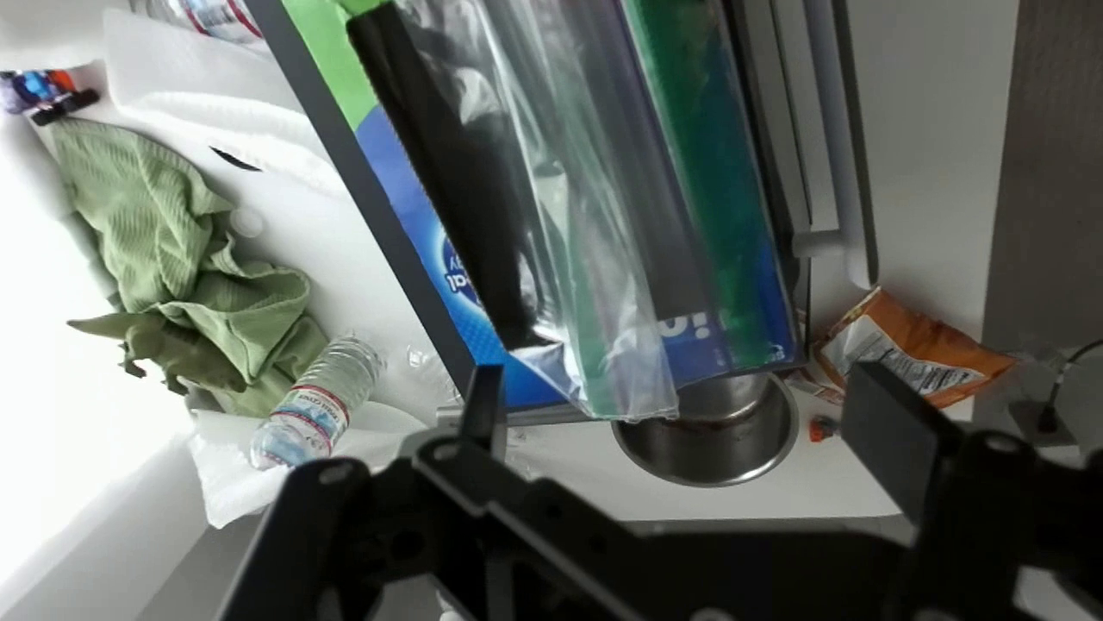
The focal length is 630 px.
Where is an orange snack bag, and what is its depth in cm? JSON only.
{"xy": [923, 350], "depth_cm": 49.4}
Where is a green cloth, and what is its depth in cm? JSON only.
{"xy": [182, 234], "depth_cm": 56.0}
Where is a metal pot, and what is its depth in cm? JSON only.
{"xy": [716, 441], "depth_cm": 57.1}
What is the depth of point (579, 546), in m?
0.084
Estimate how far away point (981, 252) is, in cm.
47.8
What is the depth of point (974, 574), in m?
0.076
